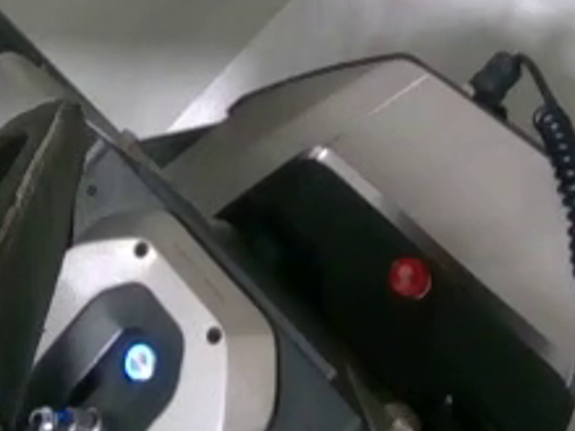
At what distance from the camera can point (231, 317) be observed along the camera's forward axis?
45.7 cm

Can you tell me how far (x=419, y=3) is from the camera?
921 millimetres

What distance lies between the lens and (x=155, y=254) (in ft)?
1.574

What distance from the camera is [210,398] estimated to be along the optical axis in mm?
448

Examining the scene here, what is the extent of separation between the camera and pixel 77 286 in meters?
0.494

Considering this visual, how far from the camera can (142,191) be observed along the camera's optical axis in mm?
504

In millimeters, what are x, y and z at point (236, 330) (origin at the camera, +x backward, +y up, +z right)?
(-453, -59, -25)

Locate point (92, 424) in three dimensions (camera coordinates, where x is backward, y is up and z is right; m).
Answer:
(-0.479, -0.112, -0.104)

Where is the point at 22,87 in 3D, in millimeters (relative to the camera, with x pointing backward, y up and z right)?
(-527, 79, -160)

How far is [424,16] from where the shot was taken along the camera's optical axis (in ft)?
3.008

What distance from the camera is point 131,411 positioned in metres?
0.470

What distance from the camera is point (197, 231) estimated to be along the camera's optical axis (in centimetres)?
48.8
